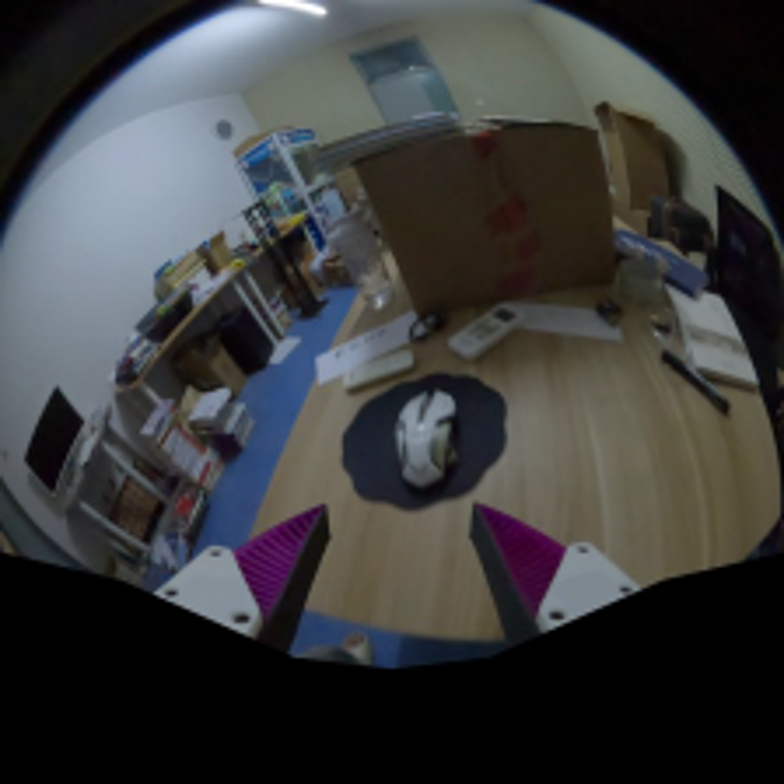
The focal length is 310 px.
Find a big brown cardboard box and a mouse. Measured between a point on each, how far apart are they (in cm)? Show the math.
Big brown cardboard box: pixel (516, 211), depth ≈ 39.1 cm
Mouse: pixel (425, 421), depth ≈ 33.9 cm
Offset in the image plane ≈ 35.3 cm
Depth offset = 39.1 − 33.9 = 5.2 cm
Straight-line distance = √(offset in the image plane² + depth offset²) = √(35.3² + 5.2²) = 35.7 cm
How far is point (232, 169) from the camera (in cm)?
236.3
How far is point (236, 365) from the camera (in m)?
2.034
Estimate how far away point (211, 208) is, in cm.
219.9
